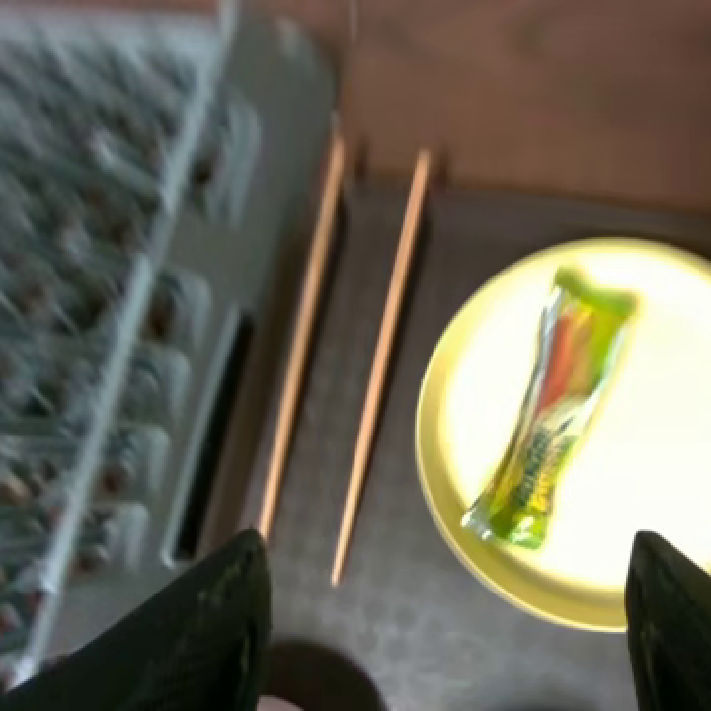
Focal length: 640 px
**Question:** If you faced the camera, which of your ears, left or right, would be nearer to the green-and-yellow wrapper? Return JSON.
**Answer:** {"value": "left"}

**Question:** Seen from the wrist camera, should the robot steer its gripper left or right to approach the green-and-yellow wrapper? Return JSON.
**Answer:** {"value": "right"}

